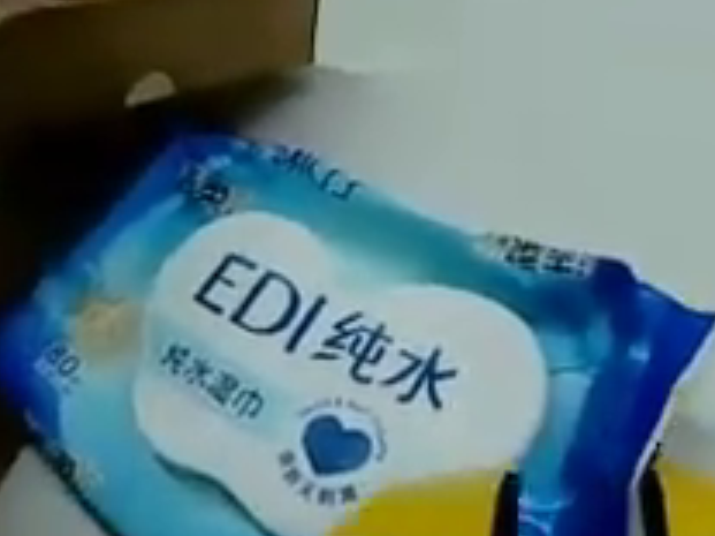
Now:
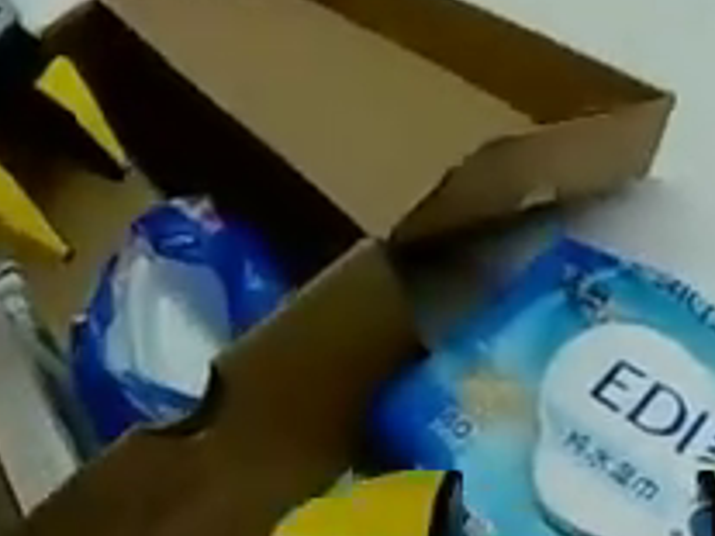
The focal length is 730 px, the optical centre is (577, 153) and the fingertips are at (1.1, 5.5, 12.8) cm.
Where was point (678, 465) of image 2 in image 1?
[289, 367]
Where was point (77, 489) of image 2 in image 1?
out of view
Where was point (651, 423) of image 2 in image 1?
[257, 321]
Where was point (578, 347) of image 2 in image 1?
[189, 249]
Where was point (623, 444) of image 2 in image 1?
[227, 352]
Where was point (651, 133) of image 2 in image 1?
[299, 10]
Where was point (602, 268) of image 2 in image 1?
[217, 154]
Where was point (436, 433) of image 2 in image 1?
[41, 374]
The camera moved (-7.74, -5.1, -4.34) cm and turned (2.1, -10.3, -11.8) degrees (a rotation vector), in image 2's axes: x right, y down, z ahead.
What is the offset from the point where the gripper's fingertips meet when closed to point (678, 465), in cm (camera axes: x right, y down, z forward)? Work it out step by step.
In image 1: (289, 367)
Lens distortion: too large to triangulate
Estimated depth ≈ 20.5 cm
Right of the camera ≈ 3.1 cm
Down from the camera ≈ 9.4 cm
Offset = (right, down, depth) - fingertips = (3.1, 9.4, 20.5) - (1.1, 5.5, 12.8) = (2.0, 3.9, 7.7) cm
Would the fingertips close on that exact spot? no
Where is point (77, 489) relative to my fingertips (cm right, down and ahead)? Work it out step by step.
In image 1: out of view, so can't triangulate
Estimated depth ≈ 14.5 cm
Right of the camera ≈ -13.3 cm
Down from the camera ≈ 8.9 cm
Offset = (right, down, depth) - fingertips = (-13.3, 8.9, 14.5) - (1.1, 5.5, 12.8) = (-14.4, 3.4, 1.7) cm
Would the fingertips close on that exact spot? no
